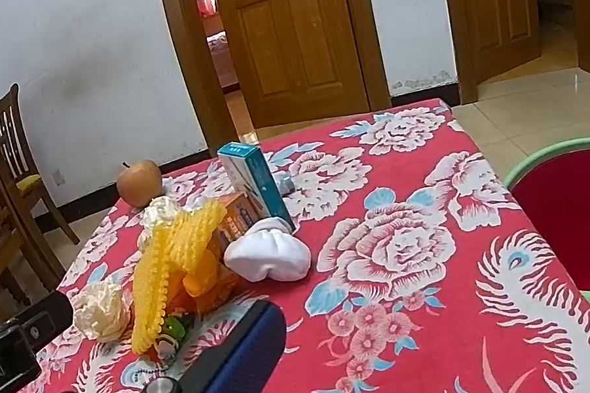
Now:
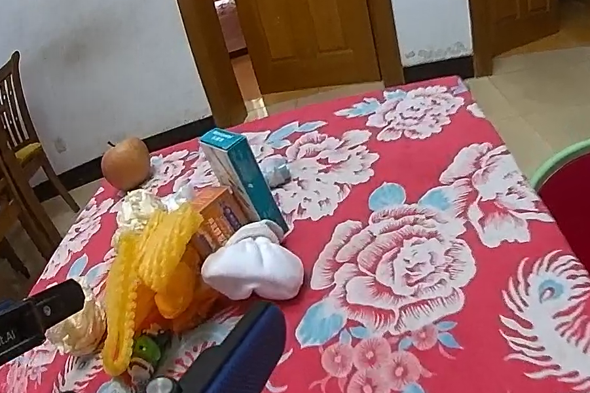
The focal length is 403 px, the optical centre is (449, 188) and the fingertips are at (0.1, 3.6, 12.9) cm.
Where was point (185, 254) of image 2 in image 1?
[211, 242]
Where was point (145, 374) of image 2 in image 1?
[171, 350]
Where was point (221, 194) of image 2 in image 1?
[237, 198]
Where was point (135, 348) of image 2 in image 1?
[163, 326]
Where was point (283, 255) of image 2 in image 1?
[294, 243]
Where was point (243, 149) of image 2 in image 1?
[257, 157]
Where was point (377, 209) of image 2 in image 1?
[371, 208]
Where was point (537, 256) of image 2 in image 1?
[506, 235]
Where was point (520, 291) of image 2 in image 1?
[492, 262]
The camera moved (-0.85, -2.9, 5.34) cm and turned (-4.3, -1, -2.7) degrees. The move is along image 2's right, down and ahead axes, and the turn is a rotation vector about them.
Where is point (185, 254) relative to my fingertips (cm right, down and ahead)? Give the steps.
In image 1: (211, 242)
Lens distortion: too large to triangulate
Estimated depth ~ 21.7 cm
Right of the camera ~ -17.0 cm
Down from the camera ~ 4.3 cm
Offset = (right, down, depth) - fingertips = (-17.0, 4.3, 21.7) - (0.1, 3.6, 12.9) = (-17.1, 0.7, 8.8) cm
Between the fingers? no
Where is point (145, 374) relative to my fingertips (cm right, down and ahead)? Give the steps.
In image 1: (171, 350)
Lens distortion: too large to triangulate
Estimated depth ~ 18.3 cm
Right of the camera ~ -19.6 cm
Down from the camera ~ 12.0 cm
Offset = (right, down, depth) - fingertips = (-19.6, 12.0, 18.3) - (0.1, 3.6, 12.9) = (-19.7, 8.4, 5.4) cm
Between the fingers? no
